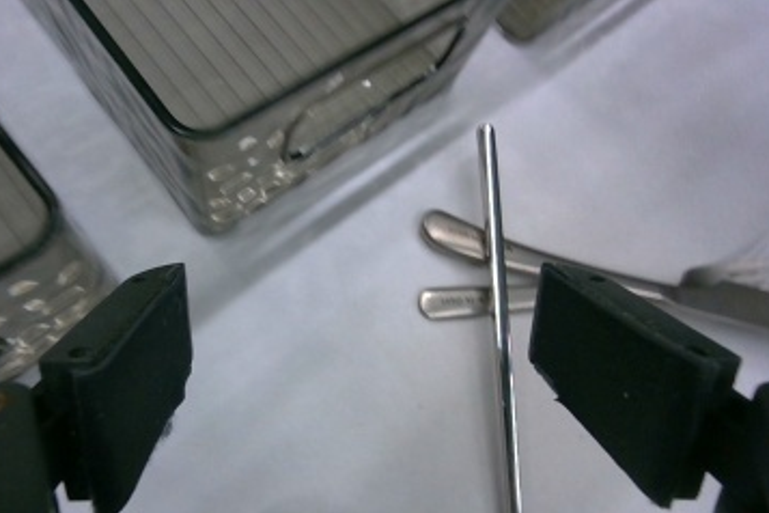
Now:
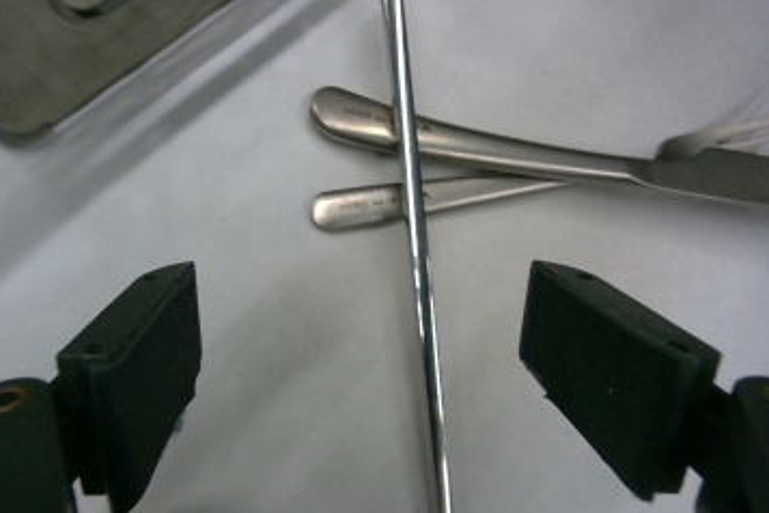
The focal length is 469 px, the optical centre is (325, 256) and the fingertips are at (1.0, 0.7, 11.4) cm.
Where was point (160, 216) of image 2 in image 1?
[308, 296]
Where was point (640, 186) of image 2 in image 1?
[671, 306]
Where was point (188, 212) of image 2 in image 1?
[328, 294]
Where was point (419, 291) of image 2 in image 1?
[501, 370]
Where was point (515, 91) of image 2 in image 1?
[572, 222]
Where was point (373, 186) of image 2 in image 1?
[466, 287]
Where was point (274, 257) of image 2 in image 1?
[390, 335]
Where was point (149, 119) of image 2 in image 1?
[304, 222]
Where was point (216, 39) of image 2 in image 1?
[353, 167]
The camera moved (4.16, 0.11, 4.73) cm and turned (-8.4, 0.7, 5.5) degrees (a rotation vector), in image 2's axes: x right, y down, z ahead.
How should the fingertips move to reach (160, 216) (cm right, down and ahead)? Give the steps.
Match in image 1: (308, 296)
Lens distortion: small
With the camera's turn undone = (308, 296) rotated by (8.4, -0.7, -5.5) degrees = (303, 229)
Disparity in x = 303 − 160 = 143 px
Pixels from centre = 303 − 325 = -22 px
Depth = (focal length × move right − pixels from centre × move ahead) ÷ disparity = (469 × 4.16 − (-22) × 4.73) ÷ 143 = (1951.04 − (-104.06)) ÷ 143 = 2055.1 ÷ 143 = 14.4 cm
Right of the camera = (x − centre x) × depth ÷ focal length = (160 − 325) × 14.4 ÷ 469 = -5.1 cm
Down from the camera = (y − centre y) × depth ÷ focal length = (216 − 256) × 14.4 ÷ 469 = -1.2 cm
Offset = (right, down, depth) − fingertips = (-5.1, -1.2, 14.4) − (1.0, 0.7, 11.4) = (-6.1, -1.9, 3.0) cm
Between the fingers? no
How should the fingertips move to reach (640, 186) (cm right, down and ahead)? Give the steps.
Match in image 1: (671, 306)
Lens distortion: small
With the camera's turn undone = (671, 306) rotated by (8.4, -0.7, -5.5) degrees = (662, 204)
Disparity in x = 662 − 640 = 22 px
Pixels from centre = 662 − 325 = 337 px
Depth = (focal length × move right − pixels from centre × move ahead) ÷ disparity = (469 × 4.16 − 337 × 4.73) ÷ 22 = (1951.04 − 1594.01) ÷ 22 = 357.03 ÷ 22 = 16.2 cm
Right of the camera ≈ 11.1 cm
Down from the camera ≈ -2.5 cm
Offset = (right, down, depth) − fingertips = (11.1, -2.5, 16.2) − (1.0, 0.7, 11.4) = (10.1, -3.2, 4.8) cm
Between the fingers? no
